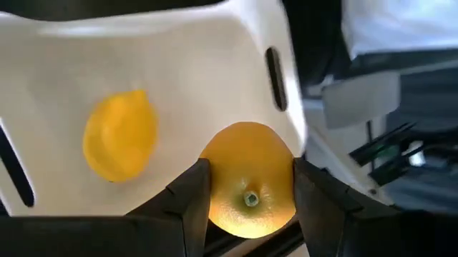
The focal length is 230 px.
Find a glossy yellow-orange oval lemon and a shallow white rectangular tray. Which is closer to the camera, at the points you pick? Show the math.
Glossy yellow-orange oval lemon: pixel (249, 178), depth ~ 9.6 cm
Shallow white rectangular tray: pixel (143, 64), depth ~ 20.3 cm
Comparison: 9.6 < 20.3
Closer to the camera: glossy yellow-orange oval lemon
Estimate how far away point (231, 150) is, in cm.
10.2
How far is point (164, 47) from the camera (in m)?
0.21
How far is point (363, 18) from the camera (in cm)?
47.0
